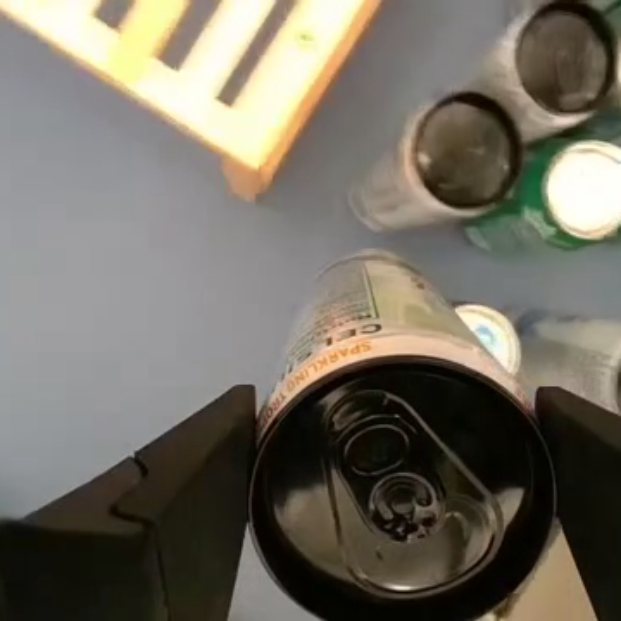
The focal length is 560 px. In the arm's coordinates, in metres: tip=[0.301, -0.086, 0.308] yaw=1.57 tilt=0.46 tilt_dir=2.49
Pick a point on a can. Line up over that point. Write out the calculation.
Can: at (404, 494)
Where the gripper would land: (398, 413)
Error right in the image ≈ -0.003 m
Error up in the image ≈ -0.012 m
Image right, in the arm's axes = (cos(yaw), sin(yaw)) = (cos(1.57), sin(1.57)) = (0.001, 1.000)
Image up, in the arm's axes = (-sin(yaw), cos(yaw)) = (-1.000, 0.001)
Move = error right × image right + error up × image up = -0.003 × (0.001, 1.000) + (-0.012) × (-1.000, 0.001) = (0.012, -0.003) m
Goal = tip + move = (0.301, -0.086) + (0.012, -0.003) = (0.313, -0.089) m
Length of the move = √(0.012² + (-0.003)²) = 0.012 m
Lined up before moving (within 0.02 m)? 0.012 < 0.02, so yes
